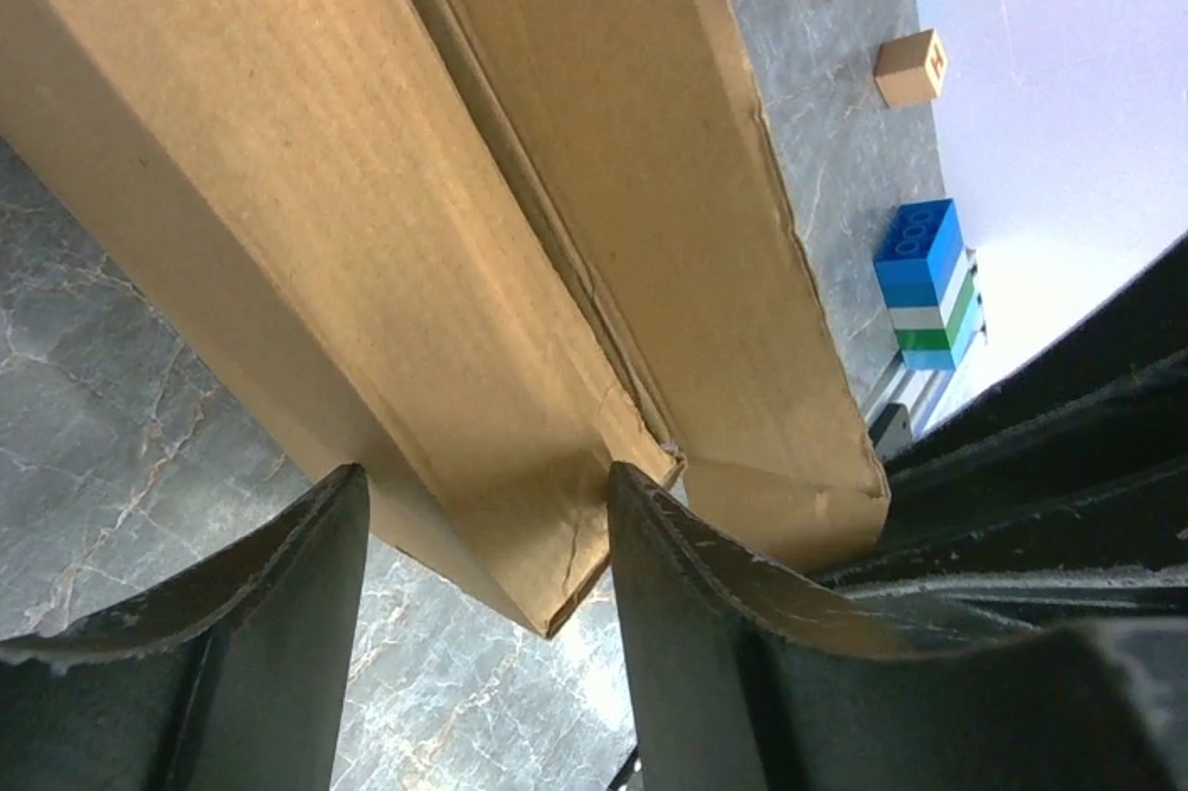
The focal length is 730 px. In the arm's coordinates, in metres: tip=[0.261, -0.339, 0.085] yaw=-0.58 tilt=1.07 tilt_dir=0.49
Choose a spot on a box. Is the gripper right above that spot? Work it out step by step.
Box: at (911, 66)
Going straight down, the gripper lands at: (485, 480)
Gap right in the image ≈ 0.390 m
Gap up in the image ≈ 0.213 m
Image right, in the arm's axes = (cos(yaw), sin(yaw)) = (cos(-0.58), sin(-0.58)) = (0.836, -0.548)
Image up, in the arm's axes = (-sin(yaw), cos(yaw)) = (0.548, 0.836)
Move = gap right × image right + gap up × image up = 0.390 × (0.836, -0.548) + 0.213 × (0.548, 0.836) = (0.443, -0.036) m
Goal = tip + move = (0.261, -0.339) + (0.443, -0.036) = (0.704, -0.375) m
Length of the move = √(0.443² + (-0.036)²) = 0.444 m
Lined up (within 0.02 m)? 0.444 ≥ 0.02, so no
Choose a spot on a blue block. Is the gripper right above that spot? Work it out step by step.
Blue block: at (921, 251)
Going straight down, the gripper lands at: (485, 480)
Gap right in the image ≈ 0.404 m
Gap up in the image ≈ 0.100 m
Image right, in the arm's axes = (cos(yaw), sin(yaw)) = (cos(-0.58), sin(-0.58)) = (0.836, -0.548)
Image up, in the arm's axes = (-sin(yaw), cos(yaw)) = (0.548, 0.836)
Move = gap right × image right + gap up × image up = 0.404 × (0.836, -0.548) + 0.100 × (0.548, 0.836) = (0.393, -0.138) m
Goal = tip + move = (0.261, -0.339) + (0.393, -0.138) = (0.654, -0.477) m
Length of the move = √(0.393² + (-0.138)²) = 0.417 m
Lined up (within 0.02 m)? 0.417 ≥ 0.02, so no
